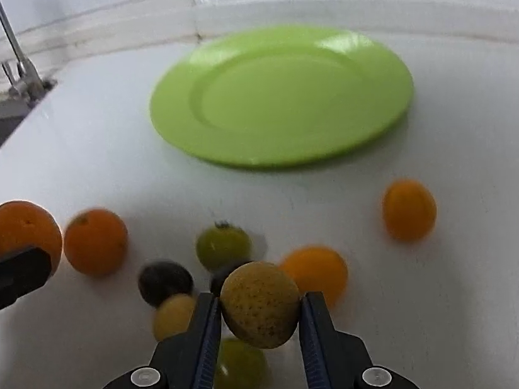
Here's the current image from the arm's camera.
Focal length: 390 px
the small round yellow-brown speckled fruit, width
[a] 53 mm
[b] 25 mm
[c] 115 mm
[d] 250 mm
b
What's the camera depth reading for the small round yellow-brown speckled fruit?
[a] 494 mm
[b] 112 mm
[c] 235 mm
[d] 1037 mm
b
